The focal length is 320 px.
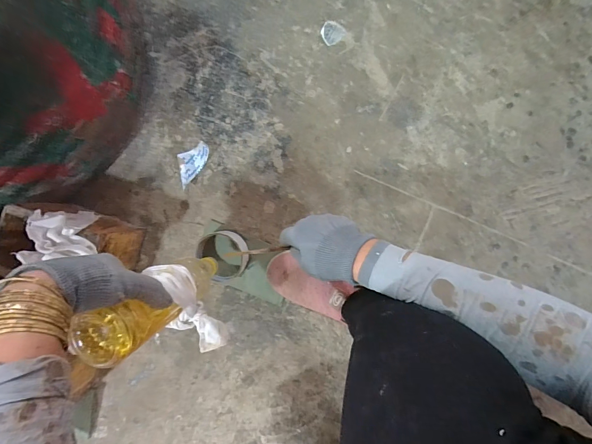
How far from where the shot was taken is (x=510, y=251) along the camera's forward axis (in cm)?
52.6

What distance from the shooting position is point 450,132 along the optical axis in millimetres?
528

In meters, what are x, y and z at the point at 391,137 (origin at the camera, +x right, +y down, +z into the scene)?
(0.160, -0.142, 0.532)

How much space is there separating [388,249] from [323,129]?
28.9 cm

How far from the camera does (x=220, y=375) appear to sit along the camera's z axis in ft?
1.833

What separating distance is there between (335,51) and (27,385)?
56.7 centimetres

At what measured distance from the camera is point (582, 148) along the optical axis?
0.522m

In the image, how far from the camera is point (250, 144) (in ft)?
1.788

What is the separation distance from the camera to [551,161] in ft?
1.713

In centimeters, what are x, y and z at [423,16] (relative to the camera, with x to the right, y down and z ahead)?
(21.2, -34.2, 52.9)

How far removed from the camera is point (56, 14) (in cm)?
33.0

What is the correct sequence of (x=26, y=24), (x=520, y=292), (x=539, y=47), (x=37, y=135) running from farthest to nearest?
(x=539, y=47) > (x=37, y=135) > (x=26, y=24) > (x=520, y=292)

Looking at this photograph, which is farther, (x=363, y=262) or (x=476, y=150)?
(x=476, y=150)

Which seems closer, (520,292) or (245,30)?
(520,292)

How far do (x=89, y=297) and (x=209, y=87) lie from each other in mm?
408

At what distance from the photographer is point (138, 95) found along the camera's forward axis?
0.530 meters

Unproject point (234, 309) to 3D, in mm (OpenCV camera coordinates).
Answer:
(-108, 152, 553)

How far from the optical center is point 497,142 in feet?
1.724

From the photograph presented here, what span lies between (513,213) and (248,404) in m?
0.557

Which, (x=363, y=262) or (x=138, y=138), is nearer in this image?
(x=363, y=262)

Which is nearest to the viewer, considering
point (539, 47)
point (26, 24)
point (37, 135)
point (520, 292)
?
point (520, 292)

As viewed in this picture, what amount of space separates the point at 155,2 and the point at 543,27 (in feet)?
2.137

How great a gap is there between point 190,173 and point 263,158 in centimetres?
12.8
